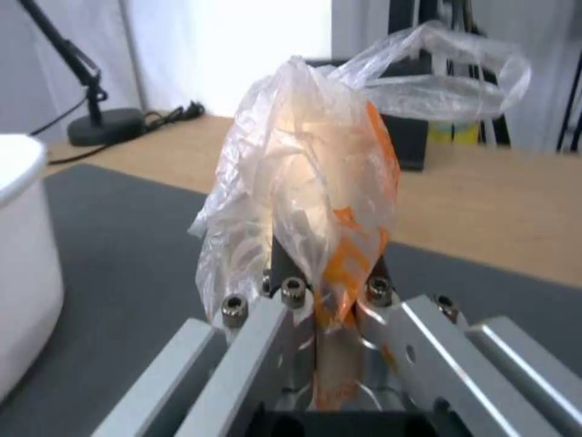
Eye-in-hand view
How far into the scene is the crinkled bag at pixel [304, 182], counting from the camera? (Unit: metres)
0.110 m.
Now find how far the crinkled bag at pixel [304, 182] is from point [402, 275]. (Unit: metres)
0.144 m.
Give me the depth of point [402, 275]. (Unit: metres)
0.224 m.
